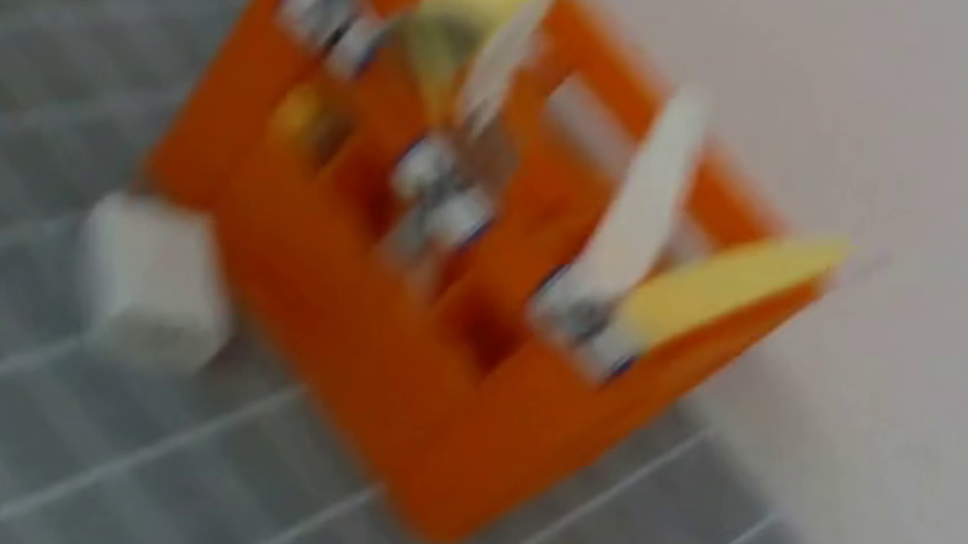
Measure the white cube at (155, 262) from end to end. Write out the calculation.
Physical size ≈ 6.5 cm
Edge pixels: (153, 201), (161, 368)
Size in pixels = √((161 - 153)² + (368 - 201)²) = 167 px
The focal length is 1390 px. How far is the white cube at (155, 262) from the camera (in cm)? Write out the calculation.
Depth = focal length × physical size / size in pixels = 1390 × 6.5 / 167 = 54.1 cm
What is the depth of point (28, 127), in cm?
54.0
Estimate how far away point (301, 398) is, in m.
0.538
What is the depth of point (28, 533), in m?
0.440
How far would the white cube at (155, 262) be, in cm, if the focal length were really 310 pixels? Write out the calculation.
Depth = focal length × physical size / size in pixels = 310 × 6.5 / 167 = 12.1 cm
